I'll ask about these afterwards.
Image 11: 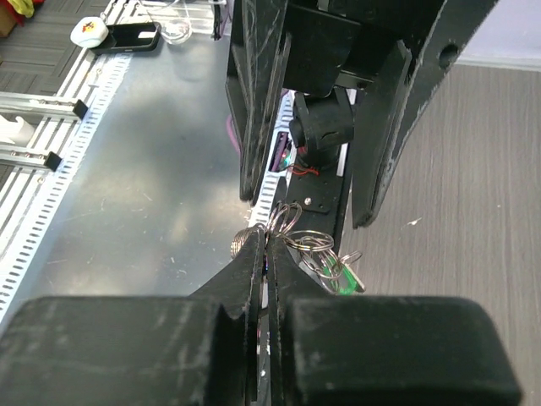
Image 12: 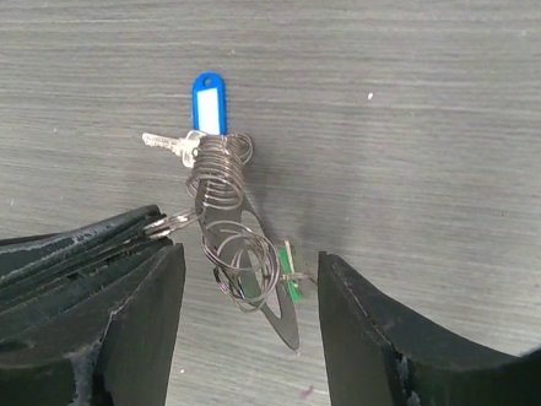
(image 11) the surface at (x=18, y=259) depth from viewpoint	53.0 centimetres
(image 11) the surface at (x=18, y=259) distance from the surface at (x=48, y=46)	192.5 centimetres
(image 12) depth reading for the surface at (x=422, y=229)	26.8 centimetres
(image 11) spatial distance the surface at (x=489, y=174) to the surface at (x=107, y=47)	75.9 centimetres
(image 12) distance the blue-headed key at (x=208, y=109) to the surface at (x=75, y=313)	22.7 centimetres
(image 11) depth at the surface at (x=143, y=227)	52.7 centimetres
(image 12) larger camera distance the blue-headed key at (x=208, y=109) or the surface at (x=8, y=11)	the surface at (x=8, y=11)
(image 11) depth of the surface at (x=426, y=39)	13.2 centimetres
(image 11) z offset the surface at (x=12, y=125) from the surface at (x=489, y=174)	13.4 centimetres
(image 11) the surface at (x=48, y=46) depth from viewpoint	190.9 centimetres
